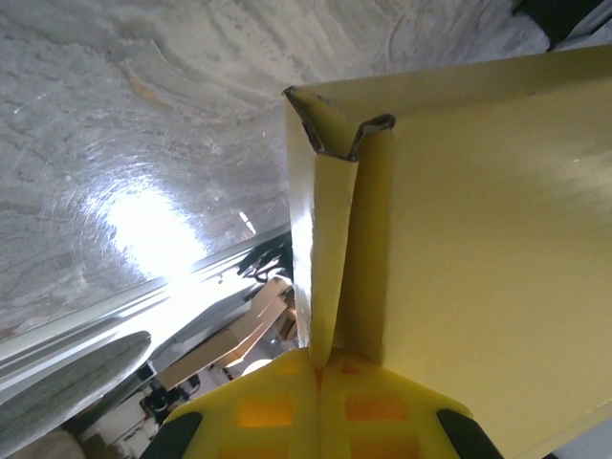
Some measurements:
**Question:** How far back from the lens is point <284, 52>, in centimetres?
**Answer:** Approximately 14.0cm.

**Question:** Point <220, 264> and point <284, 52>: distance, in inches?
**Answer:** Approximately 11.7in.

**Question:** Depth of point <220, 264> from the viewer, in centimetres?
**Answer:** Approximately 40.4cm.

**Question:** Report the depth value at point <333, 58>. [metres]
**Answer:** Approximately 0.170m.

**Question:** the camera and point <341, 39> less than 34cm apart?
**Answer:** Yes.

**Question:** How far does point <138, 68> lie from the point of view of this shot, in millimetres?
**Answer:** Approximately 101mm.

